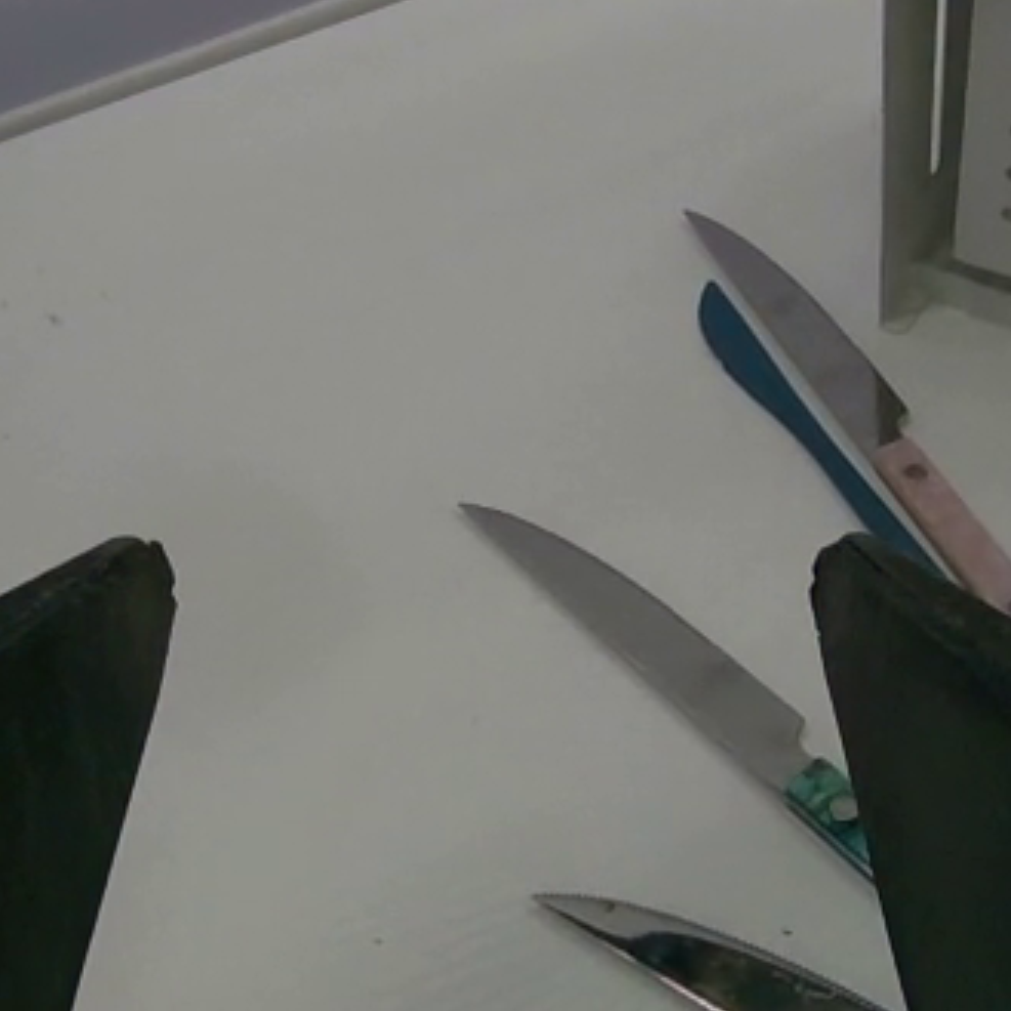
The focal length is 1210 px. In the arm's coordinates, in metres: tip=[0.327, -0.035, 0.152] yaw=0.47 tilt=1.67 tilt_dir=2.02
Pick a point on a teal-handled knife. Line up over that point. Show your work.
Teal-handled knife: pixel (726, 702)
Going straight down, the gripper lands at: (646, 969)
Error right in the image ≈ 0.023 m
Error up in the image ≈ 0.059 m
Image right, in the arm's axes = (cos(yaw), sin(yaw)) = (cos(0.47), sin(0.47)) = (0.892, 0.453)
Image up, in the arm's axes = (-sin(yaw), cos(yaw)) = (-0.453, 0.892)
Move = error right × image right + error up × image up = 0.023 × (0.892, 0.453) + 0.059 × (-0.453, 0.892) = (-0.006, 0.063) m
New position = tip + move = (0.327, -0.035) + (-0.006, 0.063) = (0.321, 0.028) m
Distance to move = √((-0.006)² + 0.063²) = 0.063 m
Already lined up (within 0.02 m)? 0.063 ≥ 0.02, so no
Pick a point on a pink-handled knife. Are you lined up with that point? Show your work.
Pink-handled knife: pixel (837, 370)
Going straight down, the gripper lands at: (646, 969)
Error right in the image ≈ 0.067 m
Error up in the image ≈ 0.159 m
Image right, in the arm's axes = (cos(yaw), sin(yaw)) = (cos(0.47), sin(0.47)) = (0.892, 0.453)
Image up, in the arm's axes = (-sin(yaw), cos(yaw)) = (-0.453, 0.892)
Move = error right × image right + error up × image up = 0.067 × (0.892, 0.453) + 0.159 × (-0.453, 0.892) = (-0.012, 0.172) m
New position = tip + move = (0.327, -0.035) + (-0.012, 0.172) = (0.315, 0.137) m
Distance to move = √((-0.012)² + 0.172²) = 0.172 m
Lined up (within 0.02 m)? 0.172 ≥ 0.02, so no
